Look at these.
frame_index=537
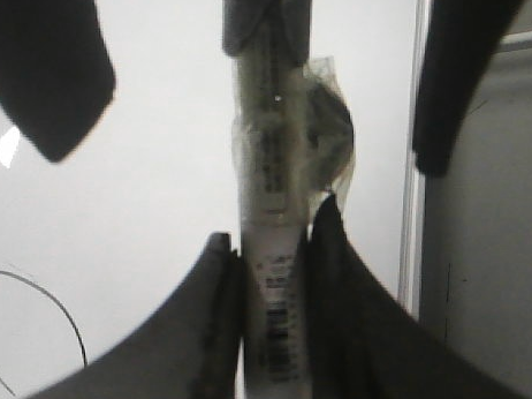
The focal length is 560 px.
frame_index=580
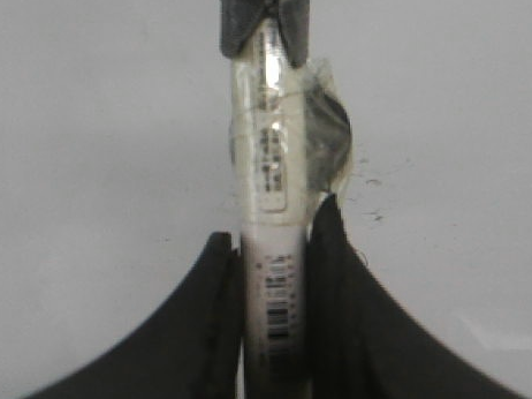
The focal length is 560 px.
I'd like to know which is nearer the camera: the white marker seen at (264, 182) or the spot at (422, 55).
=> white marker seen at (264, 182)
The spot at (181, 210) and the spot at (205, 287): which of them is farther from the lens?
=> spot at (181, 210)
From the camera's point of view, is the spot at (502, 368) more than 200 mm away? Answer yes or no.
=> Yes.
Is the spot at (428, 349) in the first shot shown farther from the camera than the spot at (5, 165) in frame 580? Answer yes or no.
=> No.
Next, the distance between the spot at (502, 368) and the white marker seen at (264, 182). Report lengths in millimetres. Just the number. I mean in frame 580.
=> 231
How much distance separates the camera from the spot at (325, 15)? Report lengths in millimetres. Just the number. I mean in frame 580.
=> 242
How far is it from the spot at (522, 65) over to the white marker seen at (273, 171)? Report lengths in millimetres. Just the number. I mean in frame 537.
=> 1199
